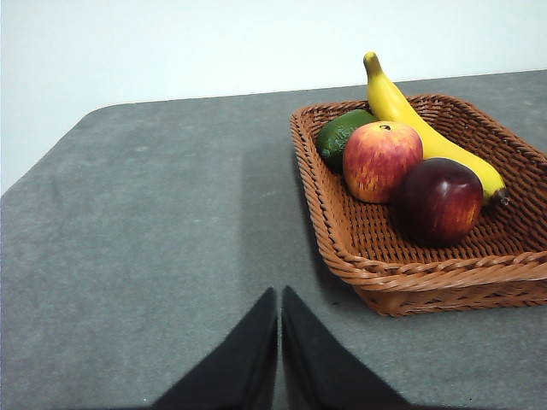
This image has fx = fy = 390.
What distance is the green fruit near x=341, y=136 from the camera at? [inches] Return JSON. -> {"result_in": 15.1}
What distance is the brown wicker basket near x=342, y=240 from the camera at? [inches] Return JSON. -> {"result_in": 9.7}
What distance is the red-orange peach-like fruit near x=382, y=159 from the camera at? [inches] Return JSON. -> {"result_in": 12.6}
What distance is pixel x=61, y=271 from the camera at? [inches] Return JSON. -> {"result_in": 12.5}
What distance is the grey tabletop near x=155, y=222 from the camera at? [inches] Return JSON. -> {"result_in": 14.6}
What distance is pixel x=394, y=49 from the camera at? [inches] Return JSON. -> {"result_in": 27.3}
